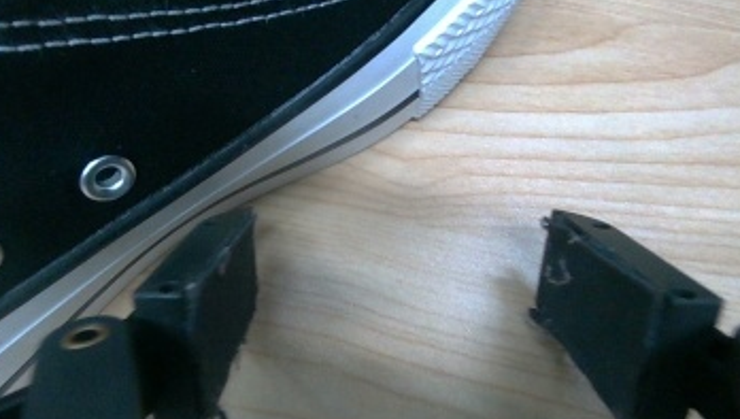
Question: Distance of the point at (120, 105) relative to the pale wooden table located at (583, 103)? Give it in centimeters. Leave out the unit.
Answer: 12.1

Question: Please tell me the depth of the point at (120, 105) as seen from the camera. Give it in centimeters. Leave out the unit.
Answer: 7.0

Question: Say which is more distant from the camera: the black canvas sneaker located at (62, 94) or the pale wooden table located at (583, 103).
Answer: pale wooden table

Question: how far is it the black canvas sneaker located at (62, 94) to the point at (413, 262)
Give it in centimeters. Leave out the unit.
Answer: 7.8

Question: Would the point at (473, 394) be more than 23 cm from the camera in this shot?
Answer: No

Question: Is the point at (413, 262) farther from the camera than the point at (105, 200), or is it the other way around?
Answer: point at (413, 262)

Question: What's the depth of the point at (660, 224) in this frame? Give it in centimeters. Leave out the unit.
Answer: 11.9

